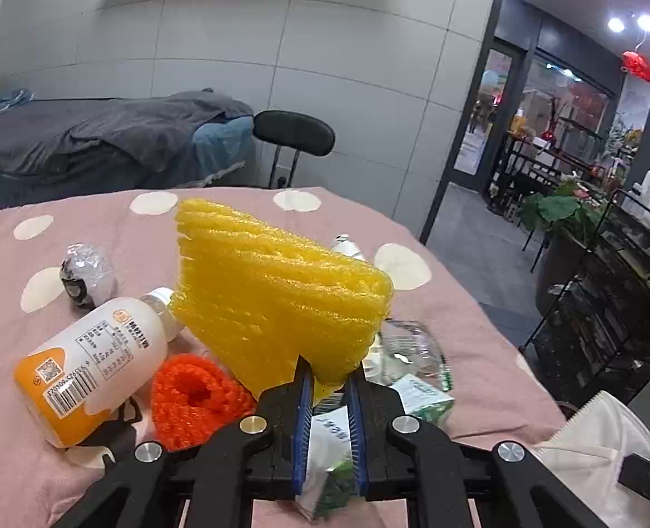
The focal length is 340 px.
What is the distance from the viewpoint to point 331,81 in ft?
3.856

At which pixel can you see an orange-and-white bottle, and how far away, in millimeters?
(90,368), 157 millimeters

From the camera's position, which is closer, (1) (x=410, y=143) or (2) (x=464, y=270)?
(1) (x=410, y=143)

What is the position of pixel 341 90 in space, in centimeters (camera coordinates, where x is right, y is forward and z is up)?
(5.9, 118.8, 66.3)

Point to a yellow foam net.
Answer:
[273, 295]

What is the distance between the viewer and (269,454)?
0.067 m

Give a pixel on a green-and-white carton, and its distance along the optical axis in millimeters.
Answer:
[330, 463], 153 millimeters

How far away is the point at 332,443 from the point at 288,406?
10.0cm

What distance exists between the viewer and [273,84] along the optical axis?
1.216 m

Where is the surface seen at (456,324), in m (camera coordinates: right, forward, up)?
(0.131, 0.321, -0.060)

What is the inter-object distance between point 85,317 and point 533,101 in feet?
15.885

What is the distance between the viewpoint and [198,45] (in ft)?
3.813

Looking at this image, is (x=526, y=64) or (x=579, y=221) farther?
(x=526, y=64)

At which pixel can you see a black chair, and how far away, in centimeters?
(293,135), 115.8 centimeters

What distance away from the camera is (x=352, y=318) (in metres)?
0.098

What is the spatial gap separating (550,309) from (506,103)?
11.321 ft

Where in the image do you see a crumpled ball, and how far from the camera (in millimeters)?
(85, 273), 246 millimeters

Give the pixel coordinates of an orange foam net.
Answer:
(197, 401)

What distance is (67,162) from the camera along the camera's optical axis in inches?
27.17

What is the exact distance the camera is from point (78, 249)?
0.828 ft

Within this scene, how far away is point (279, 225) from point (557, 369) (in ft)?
4.350

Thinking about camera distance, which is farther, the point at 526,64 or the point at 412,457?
the point at 526,64

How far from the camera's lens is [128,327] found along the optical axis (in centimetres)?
19.1
